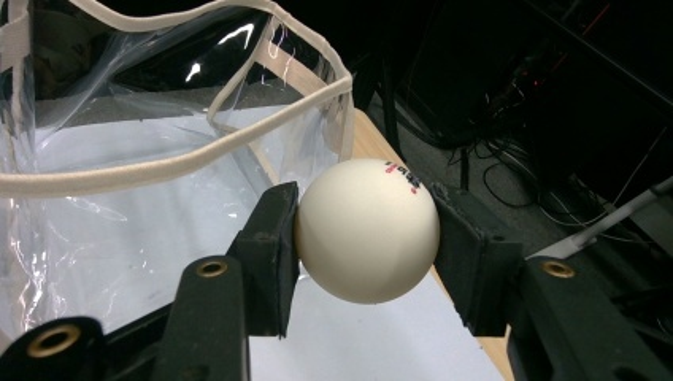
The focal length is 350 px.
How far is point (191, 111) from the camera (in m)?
0.414
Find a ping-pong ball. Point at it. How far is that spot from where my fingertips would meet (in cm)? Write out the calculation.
Where the fingertips would meet: at (363, 210), depth ≈ 11.2 cm
Ping-pong ball: at (367, 218), depth ≈ 8.4 cm
Ahead = object depth - fingertip depth = 8.4 - 11.2 = -2.8 cm
Right of the fingertips ≈ -0.1 cm
Down from the fingertips ≈ 0.0 cm
Distance = sqrt(ahead^2 + right^2 + down^2) = sqrt((-2.8)^2 + (-0.1)^2 + 0.0^2) = 2.8 cm
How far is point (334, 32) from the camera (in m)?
1.472
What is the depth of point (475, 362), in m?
0.342
